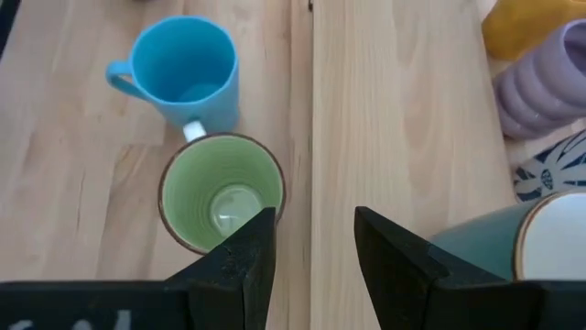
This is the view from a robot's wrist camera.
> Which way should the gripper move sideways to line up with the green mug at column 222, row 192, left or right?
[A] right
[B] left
[B]
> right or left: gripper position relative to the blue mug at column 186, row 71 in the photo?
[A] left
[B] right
[B]
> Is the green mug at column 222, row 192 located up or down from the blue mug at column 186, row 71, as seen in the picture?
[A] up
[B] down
[B]
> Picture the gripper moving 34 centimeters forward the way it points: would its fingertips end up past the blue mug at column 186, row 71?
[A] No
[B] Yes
[B]
